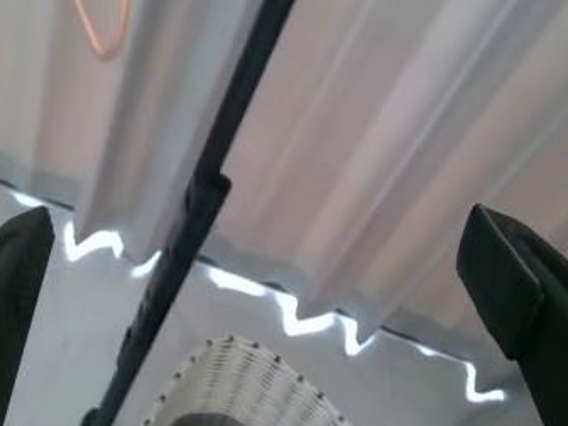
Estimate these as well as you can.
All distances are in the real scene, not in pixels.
Q1. how far apart the spot at (x=293, y=235) and the spot at (x=465, y=416)
Roughly is fine.
A1. 0.7 m or so.

Q2. Estimate the distance from the camera to the spot at (x=38, y=193). Roughly is fine.
A2. It's about 1.3 m away.

Q3. For this photo, is the spot at (x=293, y=235) or the spot at (x=229, y=60) closer to the camera?
A3. That's the spot at (x=229, y=60).

Q4. I need to know if the spot at (x=379, y=188) is closer than 0.6 m to the camera.
A4. no

Q5. Looking at this photo, what's the depth of the spot at (x=450, y=61)? Roughly is fine.
A5. 1.1 m from the camera.

